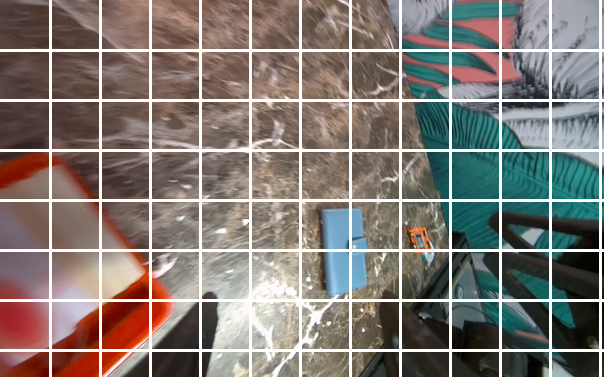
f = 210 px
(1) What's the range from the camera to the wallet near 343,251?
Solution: 29.9 cm.
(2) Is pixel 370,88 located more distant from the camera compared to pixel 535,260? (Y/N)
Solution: Y.
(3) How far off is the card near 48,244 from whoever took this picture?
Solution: 12.4 cm.
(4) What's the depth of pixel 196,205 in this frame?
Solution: 21.0 cm.
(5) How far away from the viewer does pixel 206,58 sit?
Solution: 23.0 cm.
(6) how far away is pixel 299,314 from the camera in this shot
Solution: 26.8 cm.
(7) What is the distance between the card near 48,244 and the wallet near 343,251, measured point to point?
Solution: 27.8 cm.
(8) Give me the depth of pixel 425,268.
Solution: 45.3 cm.
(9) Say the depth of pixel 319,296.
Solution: 28.8 cm.
